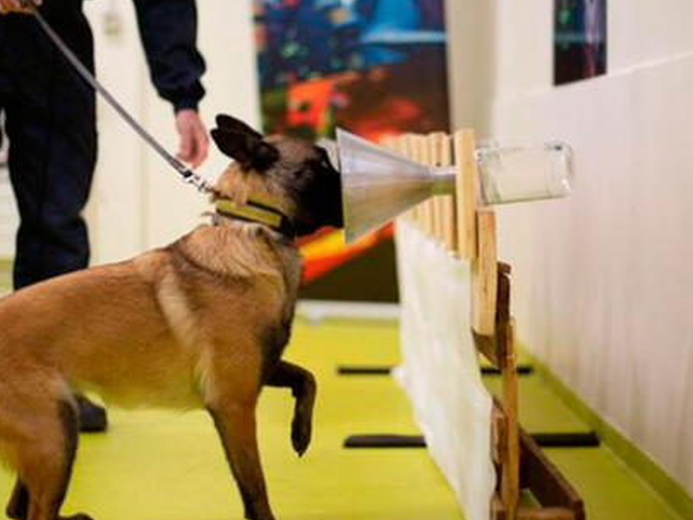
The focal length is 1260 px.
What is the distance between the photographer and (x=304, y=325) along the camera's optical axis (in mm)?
6322

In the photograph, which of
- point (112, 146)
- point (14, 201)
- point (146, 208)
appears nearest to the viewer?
point (14, 201)

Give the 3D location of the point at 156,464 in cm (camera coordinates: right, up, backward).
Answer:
(-52, -56, -349)

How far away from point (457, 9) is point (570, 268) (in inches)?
94.9

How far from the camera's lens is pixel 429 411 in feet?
12.3

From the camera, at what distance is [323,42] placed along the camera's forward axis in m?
6.25

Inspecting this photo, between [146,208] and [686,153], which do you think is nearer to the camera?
[686,153]

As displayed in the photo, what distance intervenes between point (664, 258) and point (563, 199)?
1.26 metres

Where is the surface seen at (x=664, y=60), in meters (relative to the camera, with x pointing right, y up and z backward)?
(0.82, 0.51, -3.26)

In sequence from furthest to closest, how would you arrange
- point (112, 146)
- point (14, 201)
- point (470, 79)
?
point (470, 79), point (112, 146), point (14, 201)

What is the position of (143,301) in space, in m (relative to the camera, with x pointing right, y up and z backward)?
(-0.43, -0.09, -2.66)

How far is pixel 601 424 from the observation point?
12.8ft

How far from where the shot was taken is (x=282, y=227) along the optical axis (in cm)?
273

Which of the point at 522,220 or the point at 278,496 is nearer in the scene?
the point at 278,496

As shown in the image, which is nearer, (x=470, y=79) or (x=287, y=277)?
(x=287, y=277)

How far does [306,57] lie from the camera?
248 inches

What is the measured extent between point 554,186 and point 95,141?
136 cm

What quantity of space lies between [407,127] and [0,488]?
3.46 m

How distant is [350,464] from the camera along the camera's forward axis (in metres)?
3.55

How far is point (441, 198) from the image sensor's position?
3.36 meters

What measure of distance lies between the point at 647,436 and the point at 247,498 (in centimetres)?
124

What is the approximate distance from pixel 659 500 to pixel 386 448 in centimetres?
87

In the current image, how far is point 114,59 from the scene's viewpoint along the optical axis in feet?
19.9
